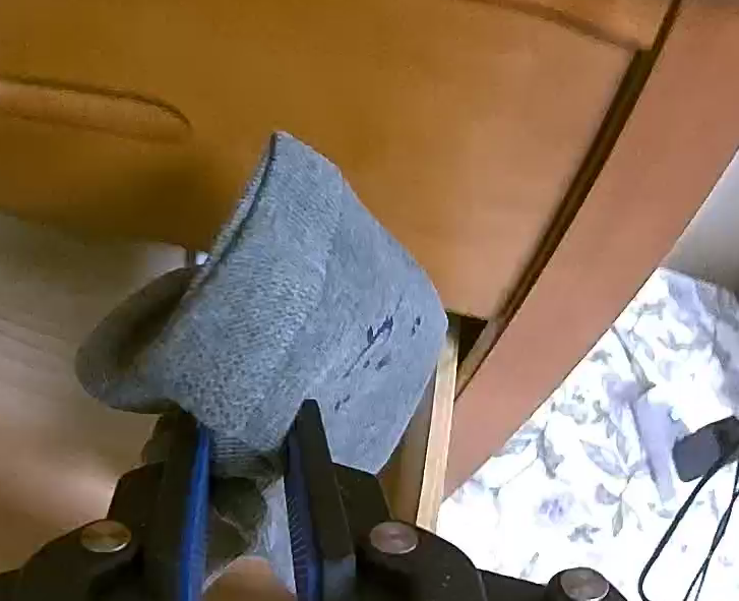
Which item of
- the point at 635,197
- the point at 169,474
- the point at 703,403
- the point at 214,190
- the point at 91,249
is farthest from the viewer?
the point at 703,403

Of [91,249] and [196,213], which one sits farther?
[91,249]

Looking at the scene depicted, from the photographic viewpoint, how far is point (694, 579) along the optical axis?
50.4 centimetres

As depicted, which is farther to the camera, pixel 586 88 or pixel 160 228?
pixel 160 228

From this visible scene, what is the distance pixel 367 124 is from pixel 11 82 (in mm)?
142

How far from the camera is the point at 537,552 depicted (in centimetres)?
49.8

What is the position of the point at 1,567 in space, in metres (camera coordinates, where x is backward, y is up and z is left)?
(-0.261, -0.145, 0.181)

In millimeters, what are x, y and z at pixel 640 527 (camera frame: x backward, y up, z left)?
(-526, -213, -265)

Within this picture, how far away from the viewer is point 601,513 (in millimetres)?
528

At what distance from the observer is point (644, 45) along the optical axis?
0.532 ft

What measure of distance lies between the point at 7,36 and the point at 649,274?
0.864 ft

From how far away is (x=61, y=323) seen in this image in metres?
0.348

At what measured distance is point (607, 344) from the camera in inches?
25.00

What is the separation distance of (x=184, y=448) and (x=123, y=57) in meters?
0.154

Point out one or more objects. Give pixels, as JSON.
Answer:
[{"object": "grey sock", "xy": [281, 319]}]

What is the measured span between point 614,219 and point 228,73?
14.5 cm

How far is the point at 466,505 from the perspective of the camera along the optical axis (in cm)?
51.1

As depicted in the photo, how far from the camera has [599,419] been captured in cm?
58.2
